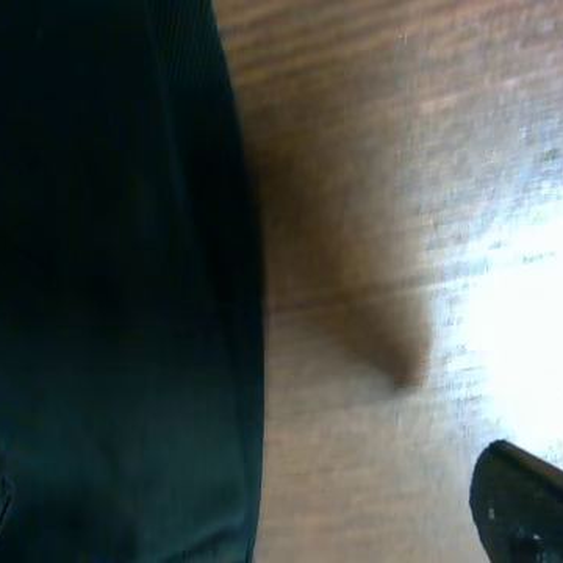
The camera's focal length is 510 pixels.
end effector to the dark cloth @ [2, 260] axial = 26 mm
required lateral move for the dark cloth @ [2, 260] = left
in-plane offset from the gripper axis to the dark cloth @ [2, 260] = 50 mm to the left, 31 mm up
